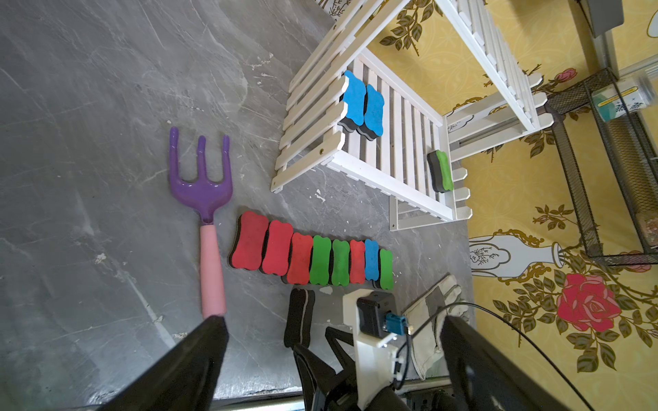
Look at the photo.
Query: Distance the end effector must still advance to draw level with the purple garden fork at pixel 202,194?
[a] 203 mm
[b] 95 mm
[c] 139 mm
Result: [a] 203 mm
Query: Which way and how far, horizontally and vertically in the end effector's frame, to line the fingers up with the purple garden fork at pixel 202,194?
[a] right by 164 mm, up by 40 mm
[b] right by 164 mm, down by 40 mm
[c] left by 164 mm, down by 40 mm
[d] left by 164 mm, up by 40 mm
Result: [c] left by 164 mm, down by 40 mm
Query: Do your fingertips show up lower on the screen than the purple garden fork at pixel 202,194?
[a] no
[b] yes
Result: [b] yes
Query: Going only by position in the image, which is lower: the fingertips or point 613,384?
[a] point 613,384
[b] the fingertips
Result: [a] point 613,384
